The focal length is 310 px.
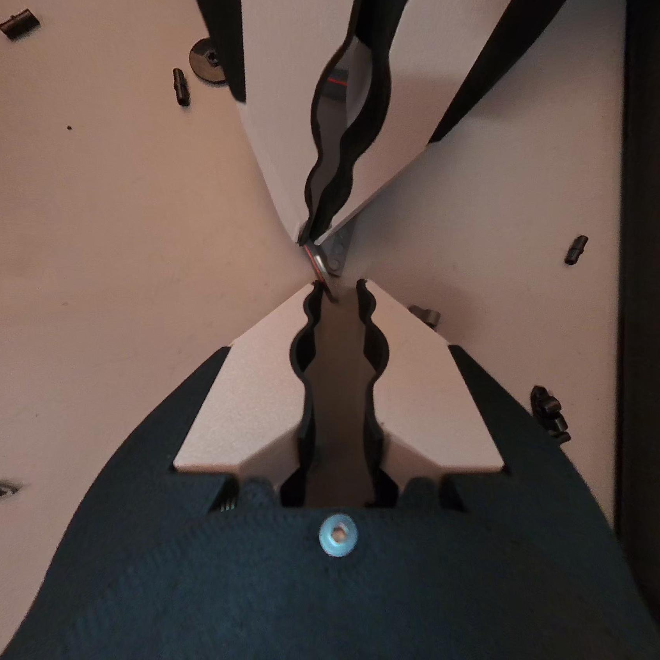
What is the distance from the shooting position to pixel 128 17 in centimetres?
15.3

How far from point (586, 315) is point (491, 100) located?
0.128 metres

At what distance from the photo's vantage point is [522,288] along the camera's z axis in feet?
0.529

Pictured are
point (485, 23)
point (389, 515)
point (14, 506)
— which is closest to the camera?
point (389, 515)

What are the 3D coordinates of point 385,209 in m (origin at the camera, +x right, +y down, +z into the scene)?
(0.029, -0.063, 0.158)

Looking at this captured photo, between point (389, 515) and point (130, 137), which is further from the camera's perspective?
point (130, 137)

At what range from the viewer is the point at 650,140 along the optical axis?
15.6 cm

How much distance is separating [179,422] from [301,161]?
84 mm

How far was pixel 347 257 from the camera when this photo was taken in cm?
15.6

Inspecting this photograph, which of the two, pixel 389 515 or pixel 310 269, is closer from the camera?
pixel 389 515

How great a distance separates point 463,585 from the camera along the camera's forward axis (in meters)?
0.045

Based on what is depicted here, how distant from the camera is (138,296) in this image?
0.489 ft

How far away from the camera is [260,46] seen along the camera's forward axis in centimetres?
7.3

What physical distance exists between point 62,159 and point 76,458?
13.8 centimetres

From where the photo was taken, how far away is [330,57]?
0.076m

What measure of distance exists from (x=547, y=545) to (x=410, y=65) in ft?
0.360

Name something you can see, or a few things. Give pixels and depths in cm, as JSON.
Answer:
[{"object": "short black pin", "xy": [180, 86], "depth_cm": 14.8}, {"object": "pale tabletop", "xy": [108, 226], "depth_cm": 14.9}, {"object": "round grey disc", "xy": [206, 62], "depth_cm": 15.3}]

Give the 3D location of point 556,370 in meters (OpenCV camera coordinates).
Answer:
(0.118, 0.020, 0.160)
